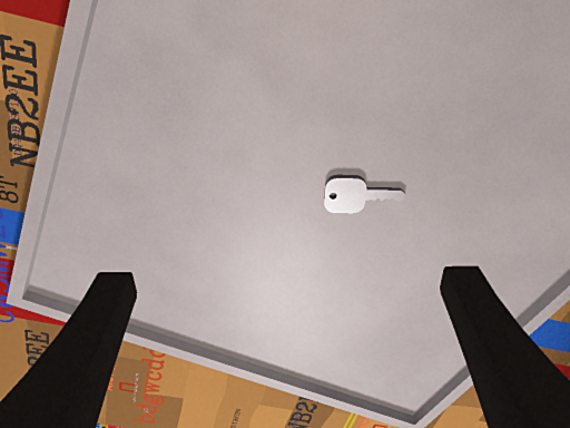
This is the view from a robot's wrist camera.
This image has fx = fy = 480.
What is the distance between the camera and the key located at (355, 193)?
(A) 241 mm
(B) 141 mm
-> A
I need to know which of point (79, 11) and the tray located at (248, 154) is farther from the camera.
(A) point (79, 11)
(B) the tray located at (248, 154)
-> B
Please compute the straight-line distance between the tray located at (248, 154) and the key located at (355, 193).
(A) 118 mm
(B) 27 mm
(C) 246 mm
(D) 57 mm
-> D
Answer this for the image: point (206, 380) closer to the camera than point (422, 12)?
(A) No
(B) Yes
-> A
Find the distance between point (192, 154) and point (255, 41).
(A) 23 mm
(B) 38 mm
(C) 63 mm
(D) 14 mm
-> C
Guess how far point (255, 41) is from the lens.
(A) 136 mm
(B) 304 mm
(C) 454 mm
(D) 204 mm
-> D
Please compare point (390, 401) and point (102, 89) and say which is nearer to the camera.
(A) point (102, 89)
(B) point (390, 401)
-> A
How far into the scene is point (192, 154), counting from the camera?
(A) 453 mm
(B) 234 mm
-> B
